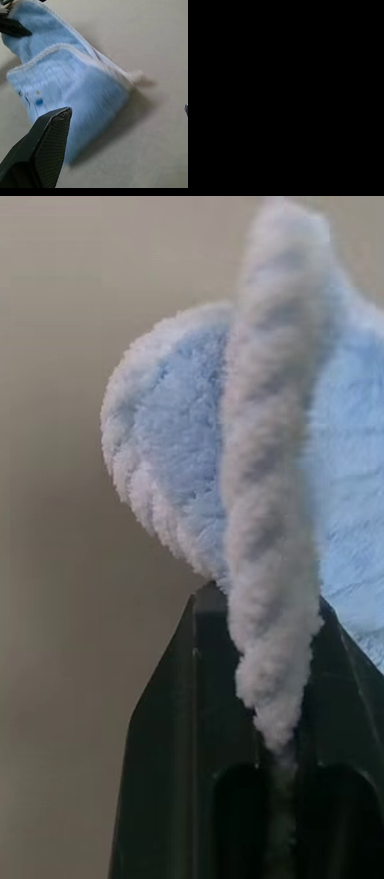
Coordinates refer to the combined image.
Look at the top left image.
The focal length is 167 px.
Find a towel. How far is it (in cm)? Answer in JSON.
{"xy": [69, 84], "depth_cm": 20.2}
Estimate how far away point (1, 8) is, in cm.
29.2
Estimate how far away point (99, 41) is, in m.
0.300
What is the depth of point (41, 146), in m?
0.062
